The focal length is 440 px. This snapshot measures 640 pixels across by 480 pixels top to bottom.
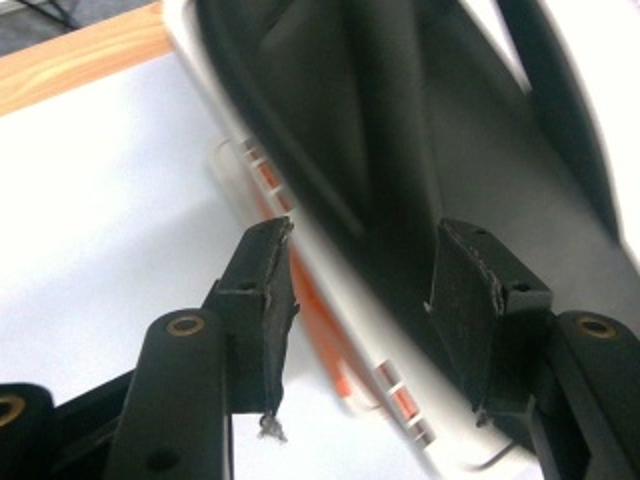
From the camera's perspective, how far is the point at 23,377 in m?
0.310

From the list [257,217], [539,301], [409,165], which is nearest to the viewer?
[539,301]

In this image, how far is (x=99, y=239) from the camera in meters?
0.337

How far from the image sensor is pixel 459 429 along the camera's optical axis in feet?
0.557

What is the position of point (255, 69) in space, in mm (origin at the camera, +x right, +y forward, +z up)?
(-26, 177, 70)

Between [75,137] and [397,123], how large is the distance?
293 millimetres

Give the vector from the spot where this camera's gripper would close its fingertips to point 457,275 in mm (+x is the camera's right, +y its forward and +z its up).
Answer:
(19, -20, 0)

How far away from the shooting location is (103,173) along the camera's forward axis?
0.348m

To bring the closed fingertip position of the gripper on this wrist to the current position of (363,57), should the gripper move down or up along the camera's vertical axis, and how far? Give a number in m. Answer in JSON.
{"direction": "up", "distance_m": 0.083}

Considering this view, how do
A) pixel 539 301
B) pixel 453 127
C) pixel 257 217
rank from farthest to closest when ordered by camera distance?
pixel 257 217 → pixel 453 127 → pixel 539 301

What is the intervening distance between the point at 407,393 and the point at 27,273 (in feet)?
0.982

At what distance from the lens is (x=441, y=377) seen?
17.3 cm

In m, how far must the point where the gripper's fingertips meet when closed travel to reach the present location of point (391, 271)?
0.060

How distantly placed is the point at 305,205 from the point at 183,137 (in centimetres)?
22.8

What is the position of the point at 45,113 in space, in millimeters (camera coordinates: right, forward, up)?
(-223, 352, 103)

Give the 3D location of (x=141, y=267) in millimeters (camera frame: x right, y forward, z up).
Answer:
(-138, 336, -21)

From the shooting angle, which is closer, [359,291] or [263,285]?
[263,285]

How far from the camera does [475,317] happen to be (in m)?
0.084

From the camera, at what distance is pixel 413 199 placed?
16.9 cm

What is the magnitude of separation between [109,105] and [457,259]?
35.7 centimetres

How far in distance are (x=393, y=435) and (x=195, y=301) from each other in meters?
0.184

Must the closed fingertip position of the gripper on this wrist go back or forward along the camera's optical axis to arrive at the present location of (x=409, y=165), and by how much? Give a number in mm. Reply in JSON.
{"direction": "forward", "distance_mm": 57}

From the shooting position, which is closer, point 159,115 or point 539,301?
point 539,301

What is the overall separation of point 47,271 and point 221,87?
235 millimetres

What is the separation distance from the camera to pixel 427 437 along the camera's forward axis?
0.168 meters

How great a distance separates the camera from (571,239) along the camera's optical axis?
0.203 metres
